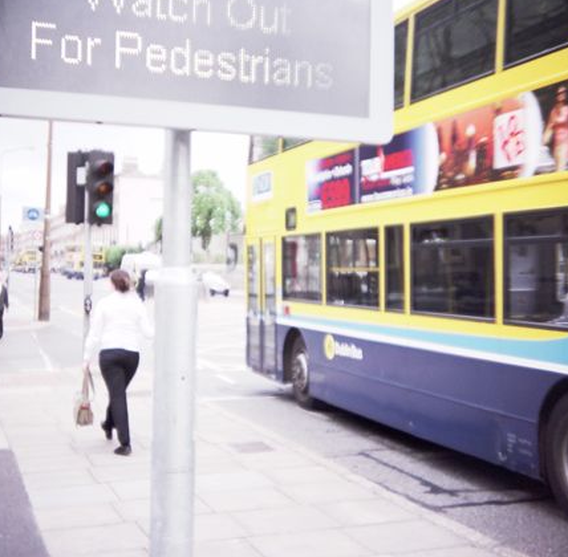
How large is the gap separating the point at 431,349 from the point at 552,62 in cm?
281

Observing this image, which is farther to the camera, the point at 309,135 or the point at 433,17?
the point at 433,17

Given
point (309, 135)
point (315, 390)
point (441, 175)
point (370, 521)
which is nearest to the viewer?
point (309, 135)

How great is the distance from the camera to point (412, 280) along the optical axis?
868 centimetres

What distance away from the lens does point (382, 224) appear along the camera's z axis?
9.23 m

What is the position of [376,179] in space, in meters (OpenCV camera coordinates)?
(0.97, -1.03, 9.34)

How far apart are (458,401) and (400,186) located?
7.57 ft

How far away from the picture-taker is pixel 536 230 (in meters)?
6.75

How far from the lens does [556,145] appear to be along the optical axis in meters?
6.51

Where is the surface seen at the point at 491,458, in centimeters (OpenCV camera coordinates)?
(170, 147, 727)

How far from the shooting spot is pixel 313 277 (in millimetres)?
11303

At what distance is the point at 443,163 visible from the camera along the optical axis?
801cm

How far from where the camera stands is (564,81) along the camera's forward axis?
647 centimetres

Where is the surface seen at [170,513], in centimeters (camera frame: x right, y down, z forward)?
(-58, 120, 448)

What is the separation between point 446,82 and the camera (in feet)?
26.5

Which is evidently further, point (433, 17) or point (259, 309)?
point (259, 309)

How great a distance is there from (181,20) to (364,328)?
6157 mm

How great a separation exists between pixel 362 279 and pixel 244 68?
5830mm

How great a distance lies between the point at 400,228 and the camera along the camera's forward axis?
29.2 ft

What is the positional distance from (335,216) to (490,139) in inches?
134

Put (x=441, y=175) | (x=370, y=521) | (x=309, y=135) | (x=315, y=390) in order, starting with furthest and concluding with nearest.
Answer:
(x=315, y=390) > (x=441, y=175) > (x=370, y=521) > (x=309, y=135)

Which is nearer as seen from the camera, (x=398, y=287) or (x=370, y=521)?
(x=370, y=521)

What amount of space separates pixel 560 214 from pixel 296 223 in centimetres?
560
